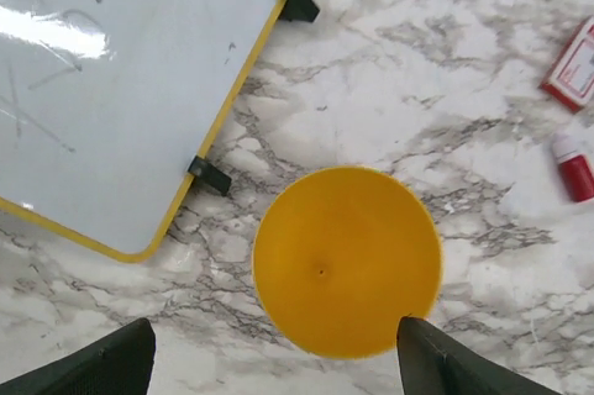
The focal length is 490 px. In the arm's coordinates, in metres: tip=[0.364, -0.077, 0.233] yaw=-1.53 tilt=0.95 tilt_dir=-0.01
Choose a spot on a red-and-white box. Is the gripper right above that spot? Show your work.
Red-and-white box: pixel (573, 79)
Where the gripper would land: (272, 322)
Offset right in the picture ≈ 0.241 m
Offset up in the picture ≈ 0.183 m
Picture right, in the arm's axes = (cos(yaw), sin(yaw)) = (cos(-1.53), sin(-1.53)) = (0.041, -0.999)
Picture up, in the arm's axes = (-sin(yaw), cos(yaw)) = (0.999, 0.041)
Move = offset right * picture right + offset up * picture up = 0.241 * (0.041, -0.999) + 0.183 * (0.999, 0.041) = (0.193, -0.233) m
Goal = tip + move = (0.364, -0.077) + (0.193, -0.233) = (0.557, -0.310) m
Distance to move = sqrt(0.193^2 + (-0.233)^2) = 0.303 m
Lined up (within 0.02 m)? 0.303 >= 0.02, so no
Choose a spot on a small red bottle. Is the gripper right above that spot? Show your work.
Small red bottle: pixel (576, 172)
Where the gripper would land: (272, 322)
Offset right in the picture ≈ 0.239 m
Offset up in the picture ≈ 0.109 m
Picture right, in the arm's axes = (cos(yaw), sin(yaw)) = (cos(-1.53), sin(-1.53)) = (0.041, -0.999)
Picture up, in the arm's axes = (-sin(yaw), cos(yaw)) = (0.999, 0.041)
Move = offset right * picture right + offset up * picture up = 0.239 * (0.041, -0.999) + 0.109 * (0.999, 0.041) = (0.119, -0.234) m
Goal = tip + move = (0.364, -0.077) + (0.119, -0.234) = (0.483, -0.311) m
Distance to move = sqrt(0.119^2 + (-0.234)^2) = 0.263 m
Lined up (within 0.02 m)? 0.263 >= 0.02, so no
